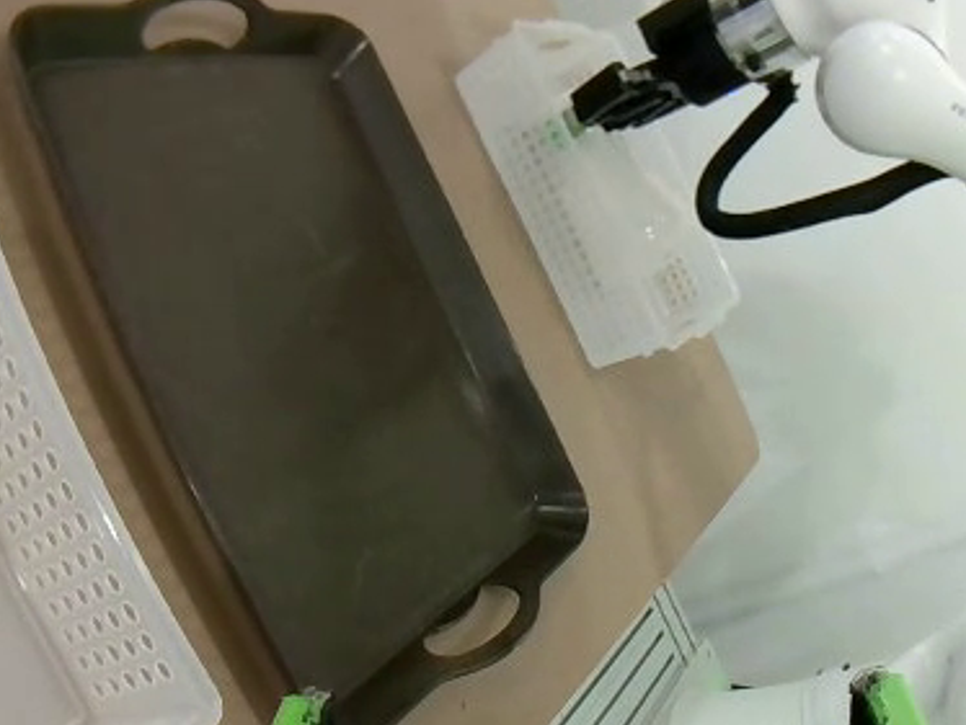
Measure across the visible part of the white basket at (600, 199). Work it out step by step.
True size ≈ 28.5 cm
Edges: (518, 24), (673, 347)
Size in the image = √((673 − 518)² + (347 − 24)²) = 358 px
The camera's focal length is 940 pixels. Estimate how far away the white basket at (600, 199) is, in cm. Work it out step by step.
Depth = focal length × true size ÷ size in the image = 940 × 28.5 ÷ 358 = 74.8 cm
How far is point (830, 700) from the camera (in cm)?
87.4
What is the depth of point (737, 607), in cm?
188.3
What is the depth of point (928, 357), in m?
1.554
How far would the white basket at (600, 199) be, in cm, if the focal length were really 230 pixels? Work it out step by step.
Depth = focal length × true size ÷ size in the image = 230 × 28.5 ÷ 358 = 18.3 cm
